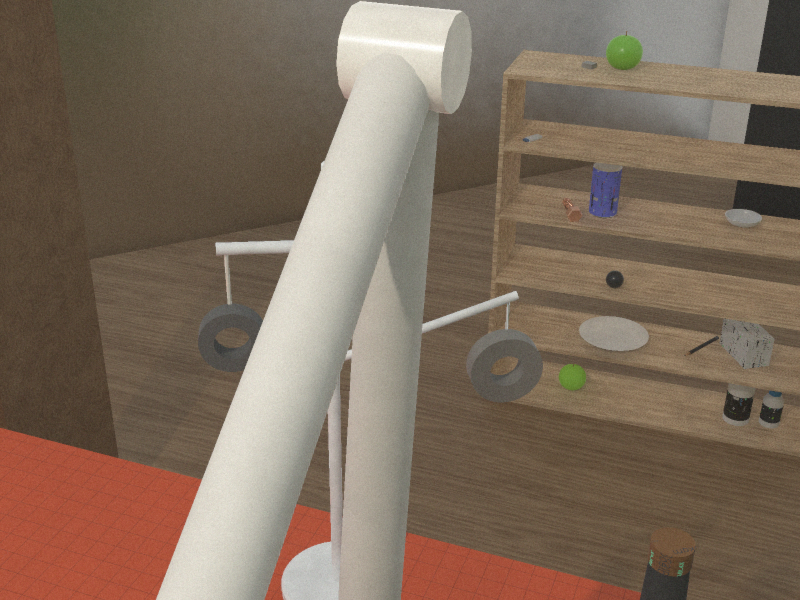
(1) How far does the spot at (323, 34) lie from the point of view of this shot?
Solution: 3.41 m
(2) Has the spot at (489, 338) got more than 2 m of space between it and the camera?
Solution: no
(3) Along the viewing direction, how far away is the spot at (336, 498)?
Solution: 1.02 m
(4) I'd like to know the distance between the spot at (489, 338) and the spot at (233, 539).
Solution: 0.54 m
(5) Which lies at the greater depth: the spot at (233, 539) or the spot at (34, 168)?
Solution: the spot at (34, 168)
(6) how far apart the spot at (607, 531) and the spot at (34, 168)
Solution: 1.37 m
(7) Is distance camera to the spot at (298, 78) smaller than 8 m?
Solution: yes
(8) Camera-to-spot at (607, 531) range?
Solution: 2.25 m
